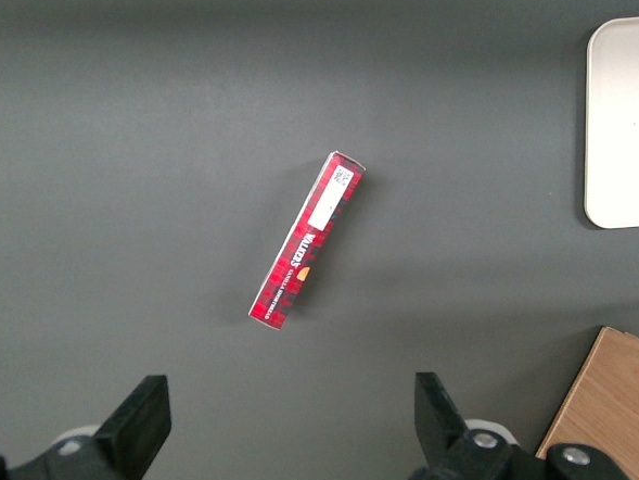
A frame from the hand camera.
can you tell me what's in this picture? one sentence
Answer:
a slim red plaid box lies on a plain grey surface, with part of a white tray-like item at the upper right, a wooden piece at the lower right and black gripper fingers along the bottom.
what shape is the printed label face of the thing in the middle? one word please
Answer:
rectangular
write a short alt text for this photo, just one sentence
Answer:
a red checked carton on a grey surface below a robot gripper.
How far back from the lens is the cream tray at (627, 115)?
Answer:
Around 21.4 inches
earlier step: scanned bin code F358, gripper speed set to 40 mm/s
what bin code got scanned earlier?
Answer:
bin code F358
